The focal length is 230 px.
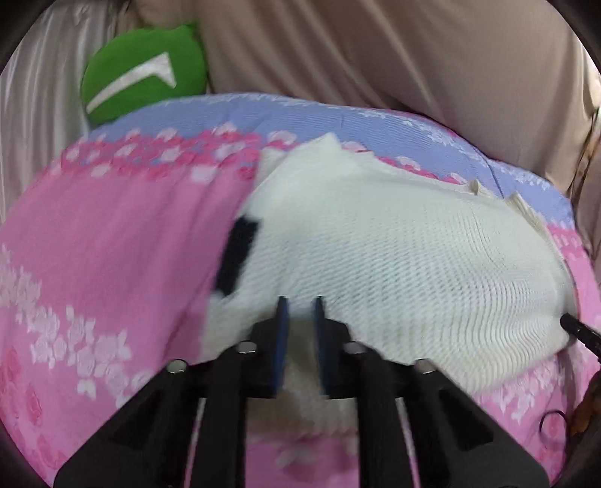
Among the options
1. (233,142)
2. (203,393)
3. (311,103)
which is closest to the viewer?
(203,393)

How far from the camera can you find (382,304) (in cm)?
12.9

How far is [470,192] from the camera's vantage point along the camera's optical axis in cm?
29.1

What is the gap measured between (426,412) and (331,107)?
46.1 cm

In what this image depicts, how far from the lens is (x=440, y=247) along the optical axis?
0.155m

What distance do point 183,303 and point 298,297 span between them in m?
0.085

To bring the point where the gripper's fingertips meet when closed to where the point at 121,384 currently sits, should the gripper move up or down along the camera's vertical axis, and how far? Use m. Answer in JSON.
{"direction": "down", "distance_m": 0.059}

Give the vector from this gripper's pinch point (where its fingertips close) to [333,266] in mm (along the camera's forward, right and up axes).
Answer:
(14, 23, 23)

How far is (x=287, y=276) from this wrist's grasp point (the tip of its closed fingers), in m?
0.021

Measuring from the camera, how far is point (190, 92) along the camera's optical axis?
0.453 metres

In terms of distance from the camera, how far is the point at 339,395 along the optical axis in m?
0.070

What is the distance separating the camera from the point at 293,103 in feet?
1.216

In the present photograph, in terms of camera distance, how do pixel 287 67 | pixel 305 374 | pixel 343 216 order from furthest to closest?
pixel 287 67 > pixel 343 216 > pixel 305 374

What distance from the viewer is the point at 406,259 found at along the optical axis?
0.485 feet

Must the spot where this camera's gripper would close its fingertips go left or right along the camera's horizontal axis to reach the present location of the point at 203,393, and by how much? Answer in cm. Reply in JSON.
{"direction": "left", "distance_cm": 3.4}

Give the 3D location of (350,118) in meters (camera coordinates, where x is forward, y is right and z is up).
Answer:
(0.364, 0.094, 0.231)

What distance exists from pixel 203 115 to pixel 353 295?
1.250 feet

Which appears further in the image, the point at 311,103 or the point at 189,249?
the point at 311,103

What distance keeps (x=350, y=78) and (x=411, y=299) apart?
0.557m

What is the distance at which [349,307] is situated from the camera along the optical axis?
0.128 m

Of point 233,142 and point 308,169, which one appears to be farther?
point 233,142

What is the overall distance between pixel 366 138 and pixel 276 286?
1.024ft

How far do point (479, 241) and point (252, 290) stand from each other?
0.631ft

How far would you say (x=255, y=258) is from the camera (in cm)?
14.7

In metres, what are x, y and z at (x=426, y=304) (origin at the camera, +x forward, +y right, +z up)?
(0.127, 0.081, -0.036)

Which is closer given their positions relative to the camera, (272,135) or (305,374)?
(305,374)

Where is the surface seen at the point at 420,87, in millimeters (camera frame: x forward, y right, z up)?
(403, 297, 385)
